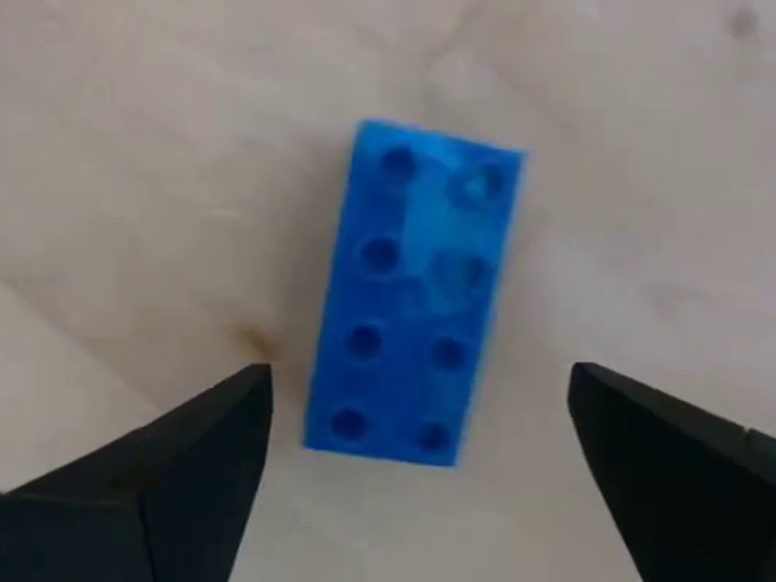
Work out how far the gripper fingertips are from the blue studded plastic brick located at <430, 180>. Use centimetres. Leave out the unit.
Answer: 4.1
